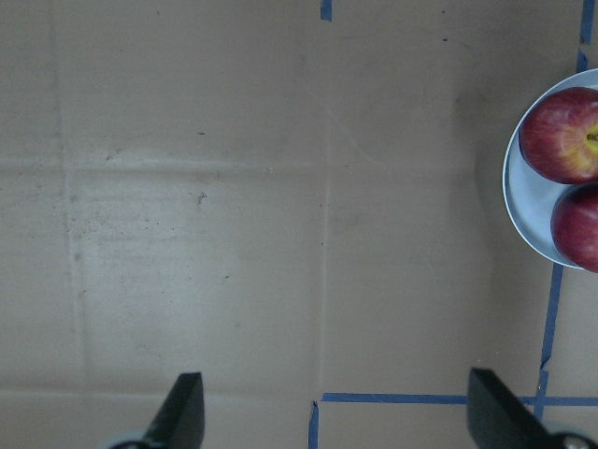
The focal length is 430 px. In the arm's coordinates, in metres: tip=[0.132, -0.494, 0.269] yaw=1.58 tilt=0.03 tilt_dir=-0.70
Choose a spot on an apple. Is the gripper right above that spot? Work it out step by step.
Apple: at (559, 130)
Spot straight below the gripper: (319, 252)
Error right in the picture ~ 0.189 m
Error up in the picture ~ 0.107 m
Picture right, in the arm's axes = (cos(yaw), sin(yaw)) = (cos(1.58), sin(1.58)) = (-0.009, 1.000)
Picture up, in the arm's axes = (-sin(yaw), cos(yaw)) = (-1.000, -0.009)
Move = error right * picture right + error up * picture up = 0.189 * (-0.009, 1.000) + 0.107 * (-1.000, -0.009) = (-0.109, 0.188) m
Target = tip + move = (0.132, -0.494) + (-0.109, 0.188) = (0.023, -0.306) m
Length of the move = sqrt((-0.109)**2 + 0.188**2) = 0.217 m
Lined up (within 0.02 m)? 0.217 >= 0.02, so no
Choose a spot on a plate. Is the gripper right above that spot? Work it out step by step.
Plate: at (533, 195)
Spot straight below the gripper: (319, 252)
Error right in the picture ~ 0.203 m
Error up in the picture ~ 0.052 m
Picture right, in the arm's axes = (cos(yaw), sin(yaw)) = (cos(1.58), sin(1.58)) = (-0.009, 1.000)
Picture up, in the arm's axes = (-sin(yaw), cos(yaw)) = (-1.000, -0.009)
Move = error right * picture right + error up * picture up = 0.203 * (-0.009, 1.000) + 0.052 * (-1.000, -0.009) = (-0.054, 0.203) m
Target = tip + move = (0.132, -0.494) + (-0.054, 0.203) = (0.078, -0.291) m
Length of the move = sqrt((-0.054)**2 + 0.203**2) = 0.210 m
Lined up (within 0.02 m)? 0.210 >= 0.02, so no
